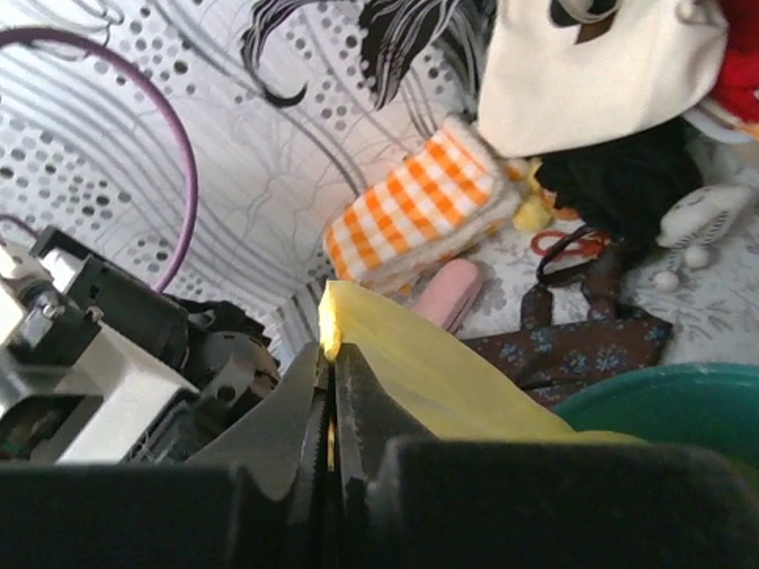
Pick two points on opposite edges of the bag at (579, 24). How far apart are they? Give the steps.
Real size ≈ 24.2 cm
Endpoints: (492, 39), (714, 2)
Apparent size = √((714 − 492)² + (39 − 2)²) = 225 px
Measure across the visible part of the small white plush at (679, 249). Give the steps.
Real size ≈ 11.8 cm
Endpoints: (655, 284), (723, 186)
Apparent size = √((723 − 655)² + (284 − 186)²) = 119 px
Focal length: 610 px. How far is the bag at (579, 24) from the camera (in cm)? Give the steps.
Distance = focal length × real size ÷ apparent size = 610 × 24.2 ÷ 225 = 65.6 cm
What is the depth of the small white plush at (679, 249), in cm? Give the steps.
Distance = focal length × real size ÷ apparent size = 610 × 11.8 ÷ 119 = 60.5 cm
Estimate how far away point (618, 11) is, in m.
0.65
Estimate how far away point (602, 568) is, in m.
0.03
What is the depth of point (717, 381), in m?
0.32
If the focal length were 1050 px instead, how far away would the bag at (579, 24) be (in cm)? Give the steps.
Distance = focal length × real size ÷ apparent size = 1050 × 24.2 ÷ 225 = 112.9 cm
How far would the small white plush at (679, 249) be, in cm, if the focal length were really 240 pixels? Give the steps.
Distance = focal length × real size ÷ apparent size = 240 × 11.8 ÷ 119 = 23.8 cm
